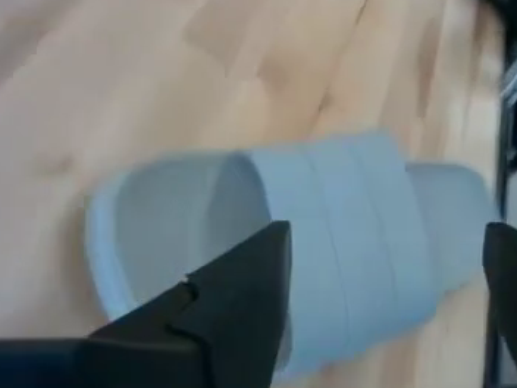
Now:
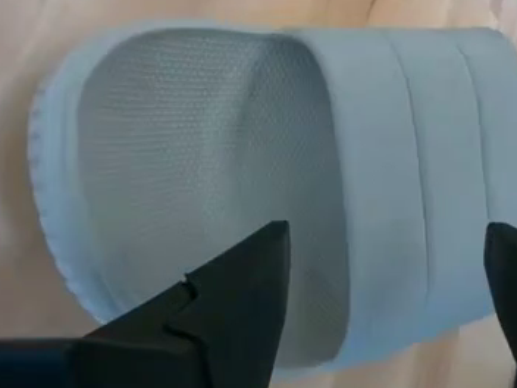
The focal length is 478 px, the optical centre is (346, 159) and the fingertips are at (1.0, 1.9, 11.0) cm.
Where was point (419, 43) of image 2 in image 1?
[324, 147]
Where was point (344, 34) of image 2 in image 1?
[274, 148]
